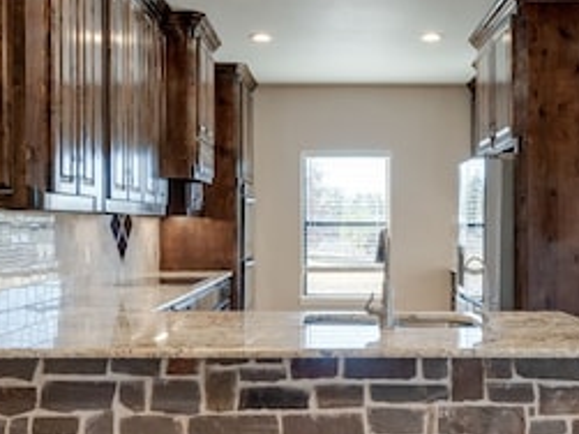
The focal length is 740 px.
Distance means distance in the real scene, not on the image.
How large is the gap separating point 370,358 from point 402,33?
3126 mm

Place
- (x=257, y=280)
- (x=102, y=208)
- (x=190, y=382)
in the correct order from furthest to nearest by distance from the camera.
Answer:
(x=257, y=280) > (x=102, y=208) > (x=190, y=382)

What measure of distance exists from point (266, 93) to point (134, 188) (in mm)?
3195

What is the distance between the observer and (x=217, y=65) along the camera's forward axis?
237 inches

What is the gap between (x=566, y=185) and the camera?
13.1ft

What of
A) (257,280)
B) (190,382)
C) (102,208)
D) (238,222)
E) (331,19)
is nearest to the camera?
(190,382)

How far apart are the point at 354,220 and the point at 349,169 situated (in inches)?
18.8

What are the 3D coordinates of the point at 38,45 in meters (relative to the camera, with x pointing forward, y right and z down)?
(2.65, -0.87, -0.60)

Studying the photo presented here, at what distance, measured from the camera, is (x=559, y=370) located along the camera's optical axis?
2.42 meters

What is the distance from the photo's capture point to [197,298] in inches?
173

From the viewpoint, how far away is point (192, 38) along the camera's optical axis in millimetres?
4793

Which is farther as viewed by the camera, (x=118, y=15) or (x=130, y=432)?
(x=118, y=15)

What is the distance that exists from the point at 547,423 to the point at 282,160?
15.6 ft

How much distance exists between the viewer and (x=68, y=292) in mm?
3919

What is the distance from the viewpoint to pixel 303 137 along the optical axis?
6920mm

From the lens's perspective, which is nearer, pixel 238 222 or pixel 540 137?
pixel 540 137

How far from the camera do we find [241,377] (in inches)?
97.3

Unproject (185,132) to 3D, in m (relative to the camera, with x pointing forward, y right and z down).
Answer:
(4.77, -0.65, -0.53)

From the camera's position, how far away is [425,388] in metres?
2.44

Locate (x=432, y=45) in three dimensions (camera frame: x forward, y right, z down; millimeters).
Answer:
(5302, 1038, -1233)

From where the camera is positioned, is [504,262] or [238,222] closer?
[504,262]

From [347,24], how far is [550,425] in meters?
3.10

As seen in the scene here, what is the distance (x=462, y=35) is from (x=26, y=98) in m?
3.32
